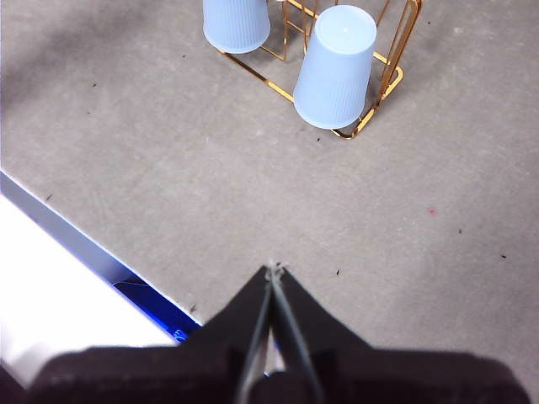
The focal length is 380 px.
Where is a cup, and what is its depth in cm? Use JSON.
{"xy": [330, 90], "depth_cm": 37.9}
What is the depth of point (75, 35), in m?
0.52
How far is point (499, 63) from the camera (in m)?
0.51
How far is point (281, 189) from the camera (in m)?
0.45
